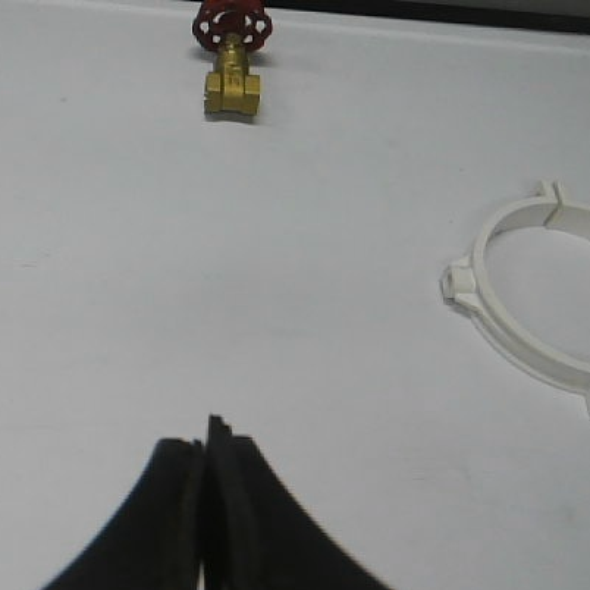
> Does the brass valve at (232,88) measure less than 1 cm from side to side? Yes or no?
No.
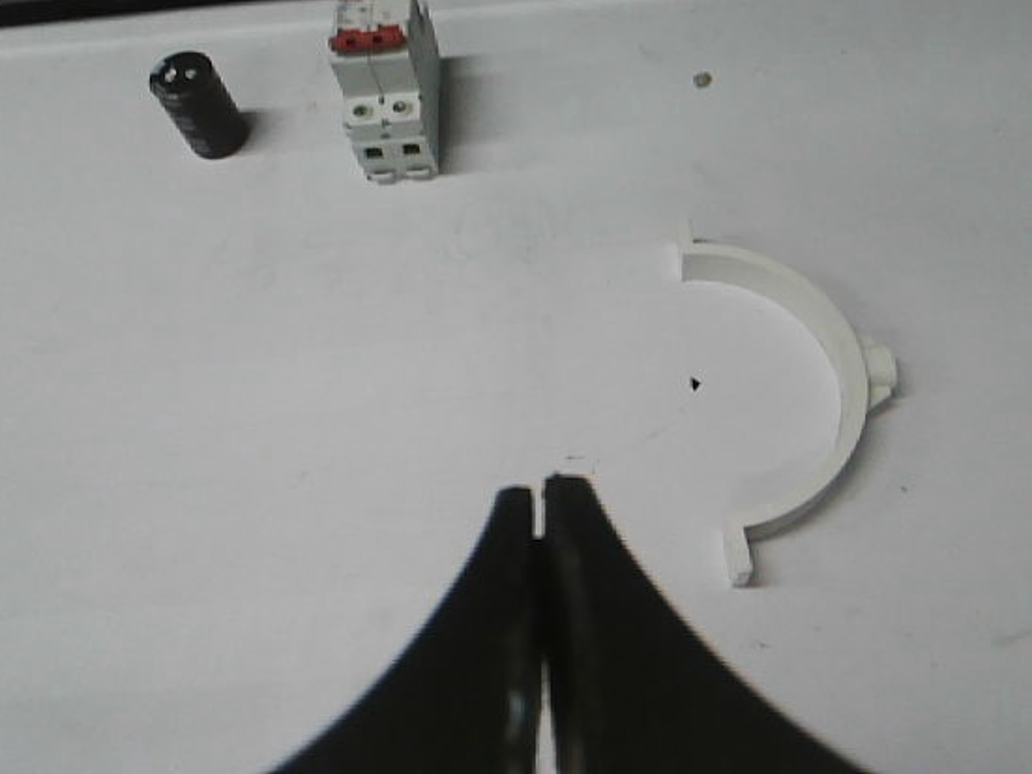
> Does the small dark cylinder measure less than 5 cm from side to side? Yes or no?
Yes.
